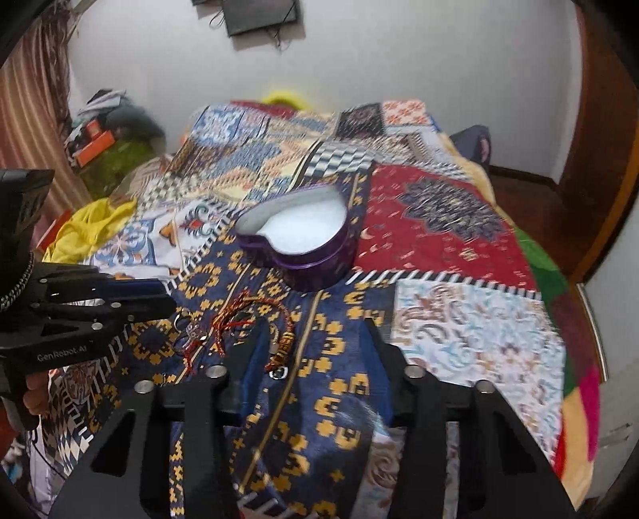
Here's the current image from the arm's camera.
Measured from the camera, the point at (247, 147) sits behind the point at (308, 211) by 7.1 inches.
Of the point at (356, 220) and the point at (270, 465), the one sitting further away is the point at (356, 220).
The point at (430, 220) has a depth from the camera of 7.9 inches.
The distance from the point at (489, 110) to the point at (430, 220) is 60.9 inches.
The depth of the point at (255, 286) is 7.5 inches.
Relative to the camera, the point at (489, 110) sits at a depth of 38.8 inches.
